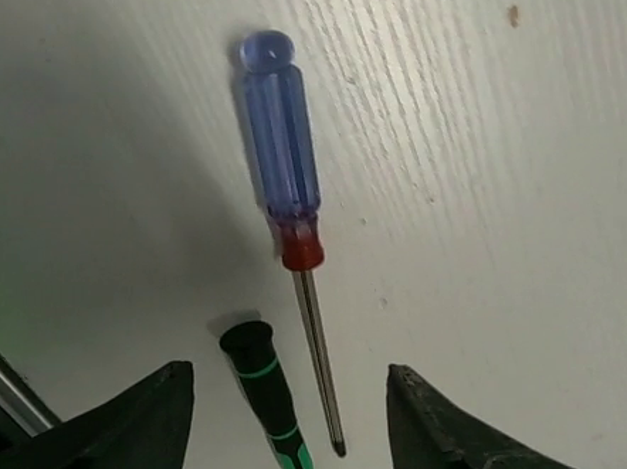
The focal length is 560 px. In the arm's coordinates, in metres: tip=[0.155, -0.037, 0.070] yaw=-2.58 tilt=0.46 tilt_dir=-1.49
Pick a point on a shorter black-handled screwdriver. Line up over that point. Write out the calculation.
Shorter black-handled screwdriver: at (268, 393)
Spot straight below the gripper: (256, 283)
Offset right in the picture ≈ 0.002 m
Offset up in the picture ≈ -0.040 m
Picture right, in the arm's axes = (cos(yaw), sin(yaw)) = (cos(-2.58), sin(-2.58)) = (-0.846, -0.533)
Picture up, in the arm's axes = (-sin(yaw), cos(yaw)) = (0.533, -0.846)
Move = offset right × picture right + offset up × picture up = 0.002 × (-0.846, -0.533) + (-0.040) × (0.533, -0.846) = (-0.023, 0.033) m
Goal = tip + move = (0.155, -0.037) + (-0.023, 0.033) = (0.132, -0.004) m
Length of the move = √((-0.023)² + 0.033²) = 0.040 m
Lined up already (within 0.02 m)? 0.040 ≥ 0.02, so no
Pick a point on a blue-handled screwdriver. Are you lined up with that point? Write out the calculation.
Blue-handled screwdriver: at (283, 150)
Spot straight below the gripper: (256, 283)
Offset right in the picture ≈ 0.009 m
Offset up in the picture ≈ 0.049 m
Picture right, in the arm's axes = (cos(yaw), sin(yaw)) = (cos(-2.58), sin(-2.58)) = (-0.846, -0.533)
Picture up, in the arm's axes = (-sin(yaw), cos(yaw)) = (0.533, -0.846)
Move = offset right × picture right + offset up × picture up = 0.009 × (-0.846, -0.533) + 0.049 × (0.533, -0.846) = (0.019, -0.046) m
Goal = tip + move = (0.155, -0.037) + (0.019, -0.046) = (0.174, -0.083) m
Length of the move = √(0.019² + (-0.046)²) = 0.050 m
Lined up (within 0.02 m)? 0.050 ≥ 0.02, so no
